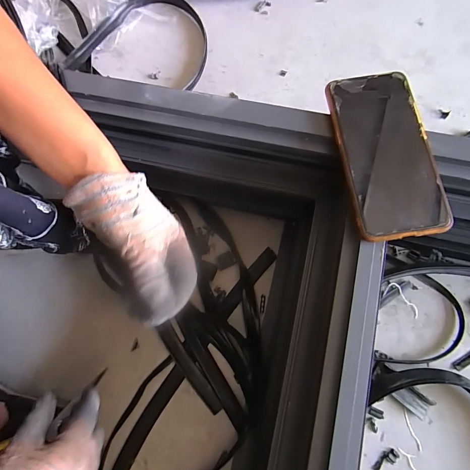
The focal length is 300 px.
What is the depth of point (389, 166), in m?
0.265
